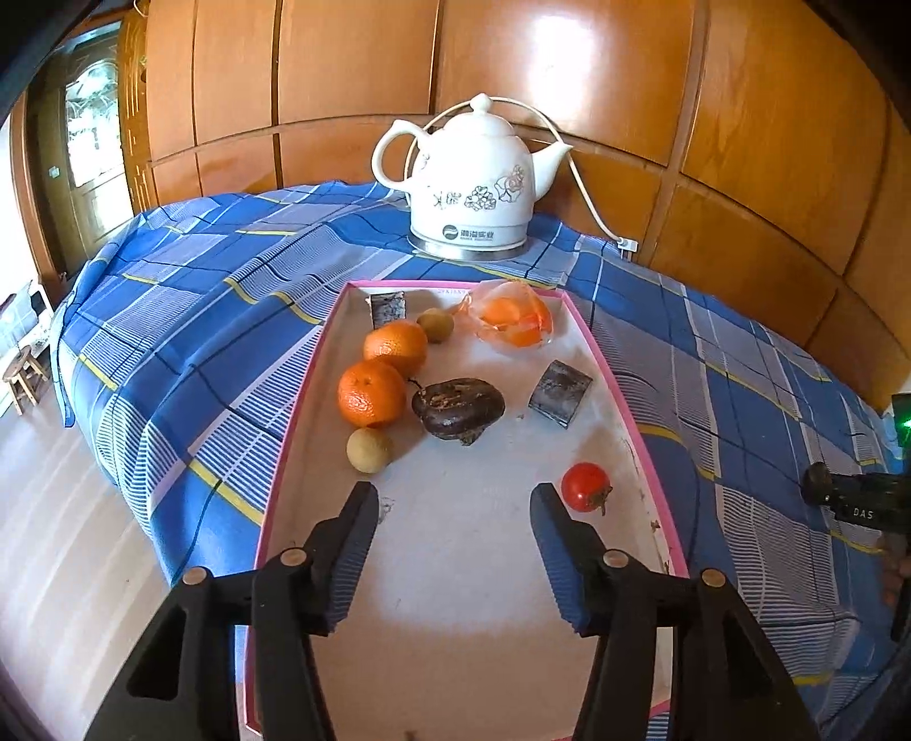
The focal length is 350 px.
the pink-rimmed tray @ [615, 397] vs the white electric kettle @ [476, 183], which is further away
Between the pink-rimmed tray @ [615, 397] and the white electric kettle @ [476, 183], the one lying at greater depth is the white electric kettle.
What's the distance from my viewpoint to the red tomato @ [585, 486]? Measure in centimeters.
The distance from the camera to the red tomato @ [585, 486] is 16.1 cm.
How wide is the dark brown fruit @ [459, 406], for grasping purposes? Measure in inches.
The span of the dark brown fruit @ [459, 406] from edge to edge is 1.9 in.
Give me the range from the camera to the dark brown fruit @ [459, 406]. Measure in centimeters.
Seen from the camera, the dark brown fruit @ [459, 406] lies at a depth of 18.0 cm.
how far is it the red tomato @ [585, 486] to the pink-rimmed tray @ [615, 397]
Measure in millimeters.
Straight-line distance, the red tomato @ [585, 486] to the pink-rimmed tray @ [615, 397]: 69 mm.
